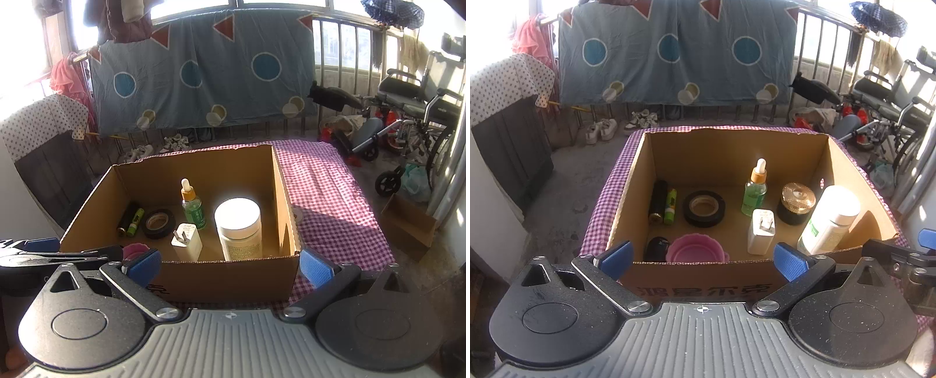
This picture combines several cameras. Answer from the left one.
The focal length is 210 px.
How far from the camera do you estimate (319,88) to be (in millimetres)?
932

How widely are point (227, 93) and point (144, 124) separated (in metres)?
0.658

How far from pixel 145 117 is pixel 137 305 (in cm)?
165.3

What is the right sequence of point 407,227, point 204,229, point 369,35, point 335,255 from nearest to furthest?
point 335,255, point 204,229, point 407,227, point 369,35

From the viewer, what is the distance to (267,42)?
111.8 centimetres

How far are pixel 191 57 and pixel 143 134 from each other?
2.359ft

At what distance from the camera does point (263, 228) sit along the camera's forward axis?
33.7 centimetres

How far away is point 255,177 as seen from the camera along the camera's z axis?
0.354 metres

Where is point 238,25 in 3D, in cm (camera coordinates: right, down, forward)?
(4.7, -108.7, 104.9)

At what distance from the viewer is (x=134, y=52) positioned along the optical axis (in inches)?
45.10

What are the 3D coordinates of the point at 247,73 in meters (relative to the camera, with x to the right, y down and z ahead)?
(0.104, -0.823, 1.257)

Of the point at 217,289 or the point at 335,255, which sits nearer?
the point at 217,289

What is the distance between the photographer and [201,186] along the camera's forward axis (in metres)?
0.375

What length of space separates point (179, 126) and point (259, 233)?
4.770 feet

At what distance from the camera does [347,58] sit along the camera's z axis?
1.149m

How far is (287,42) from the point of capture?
3.628 feet

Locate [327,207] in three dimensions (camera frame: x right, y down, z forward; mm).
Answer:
(167, 17, 356)

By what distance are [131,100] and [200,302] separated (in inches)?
61.69

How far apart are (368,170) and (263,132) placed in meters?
0.810

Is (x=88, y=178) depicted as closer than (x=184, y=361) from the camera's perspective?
No

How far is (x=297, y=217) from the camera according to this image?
13.81 inches

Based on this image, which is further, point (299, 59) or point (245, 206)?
point (299, 59)

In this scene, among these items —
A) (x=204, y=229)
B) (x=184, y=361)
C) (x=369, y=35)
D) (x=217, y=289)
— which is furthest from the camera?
(x=369, y=35)
